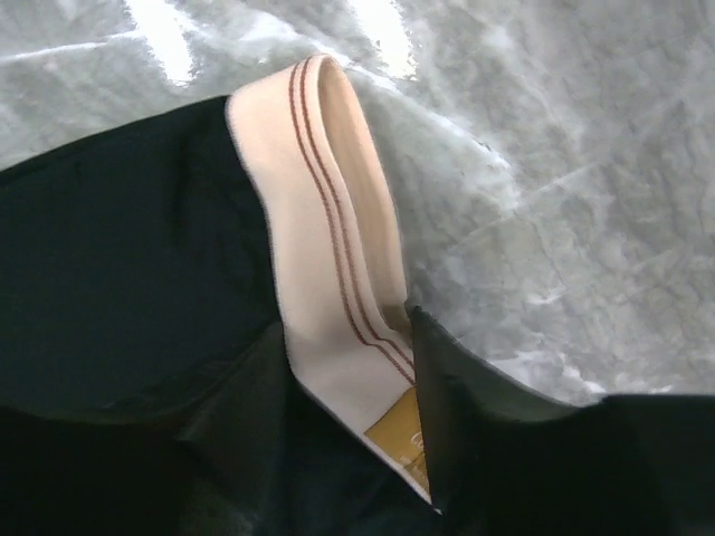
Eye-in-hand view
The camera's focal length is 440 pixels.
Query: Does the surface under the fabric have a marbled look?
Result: Yes, it does
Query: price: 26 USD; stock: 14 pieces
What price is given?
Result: The price given is 26 USD.
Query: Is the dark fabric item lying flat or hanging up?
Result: Lying flat
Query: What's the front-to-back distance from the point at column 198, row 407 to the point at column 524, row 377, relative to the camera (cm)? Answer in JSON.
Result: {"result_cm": 8.8}
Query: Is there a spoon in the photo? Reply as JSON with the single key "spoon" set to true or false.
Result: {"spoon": false}
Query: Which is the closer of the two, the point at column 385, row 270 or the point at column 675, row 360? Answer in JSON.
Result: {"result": "point at column 385, row 270"}
